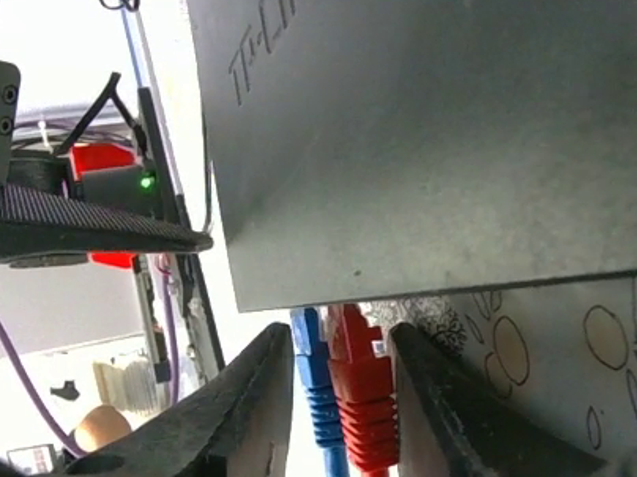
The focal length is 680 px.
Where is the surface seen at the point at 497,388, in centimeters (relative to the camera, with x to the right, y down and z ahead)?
(3.1, 2.6, 11.7)

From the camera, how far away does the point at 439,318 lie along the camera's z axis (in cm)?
13.4

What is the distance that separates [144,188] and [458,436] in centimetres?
50.6

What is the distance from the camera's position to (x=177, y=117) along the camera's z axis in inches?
17.90

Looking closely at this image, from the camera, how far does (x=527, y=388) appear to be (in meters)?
0.107

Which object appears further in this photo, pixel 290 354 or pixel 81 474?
pixel 290 354

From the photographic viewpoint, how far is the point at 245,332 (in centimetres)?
35.2

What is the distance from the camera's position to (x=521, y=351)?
4.23 inches

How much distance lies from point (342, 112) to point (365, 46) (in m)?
0.012

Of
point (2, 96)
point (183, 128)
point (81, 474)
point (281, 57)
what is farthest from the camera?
point (183, 128)

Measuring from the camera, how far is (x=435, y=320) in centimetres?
13.5

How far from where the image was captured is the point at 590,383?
92mm

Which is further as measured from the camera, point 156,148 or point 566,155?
point 156,148

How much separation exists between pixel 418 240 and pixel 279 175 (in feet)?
0.180

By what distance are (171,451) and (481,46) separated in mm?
54

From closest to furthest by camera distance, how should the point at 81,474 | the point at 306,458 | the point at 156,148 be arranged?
the point at 81,474
the point at 306,458
the point at 156,148

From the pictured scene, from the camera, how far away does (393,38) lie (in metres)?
0.073

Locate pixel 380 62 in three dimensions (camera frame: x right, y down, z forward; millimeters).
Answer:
(7, -20, 78)

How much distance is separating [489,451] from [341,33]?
5.4 cm

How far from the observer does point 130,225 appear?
19.3 centimetres

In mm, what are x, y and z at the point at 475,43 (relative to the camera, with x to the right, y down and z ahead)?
(14, -17, 58)

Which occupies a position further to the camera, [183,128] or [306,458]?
[183,128]
